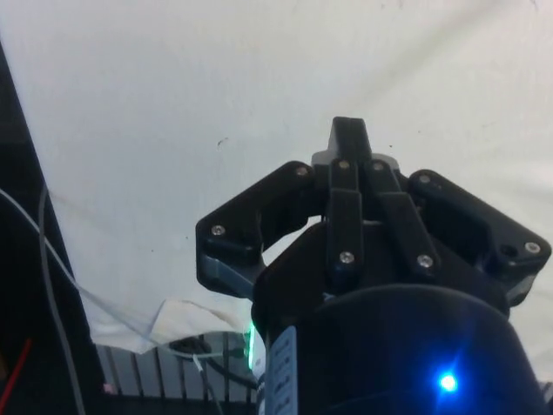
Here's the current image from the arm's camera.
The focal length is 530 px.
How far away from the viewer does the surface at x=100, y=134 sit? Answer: 0.627 m.
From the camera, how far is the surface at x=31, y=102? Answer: 0.604 m.
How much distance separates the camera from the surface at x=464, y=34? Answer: 0.529 m.
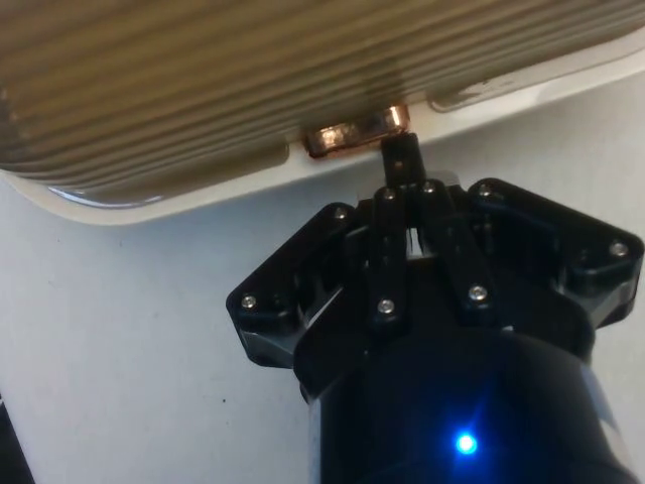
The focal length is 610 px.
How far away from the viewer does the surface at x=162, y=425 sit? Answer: 0.464 m.
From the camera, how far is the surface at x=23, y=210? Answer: 0.450 m.
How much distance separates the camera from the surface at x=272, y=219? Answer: 0.419 m.
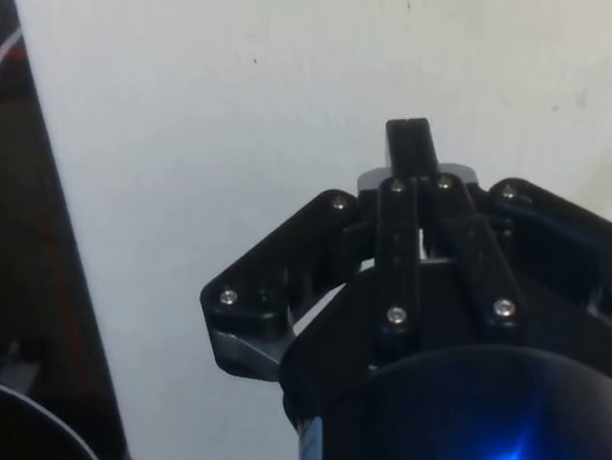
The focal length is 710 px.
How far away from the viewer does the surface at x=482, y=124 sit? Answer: 0.507 m.
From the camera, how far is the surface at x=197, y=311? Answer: 0.613 m.
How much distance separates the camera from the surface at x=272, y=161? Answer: 0.551 m.
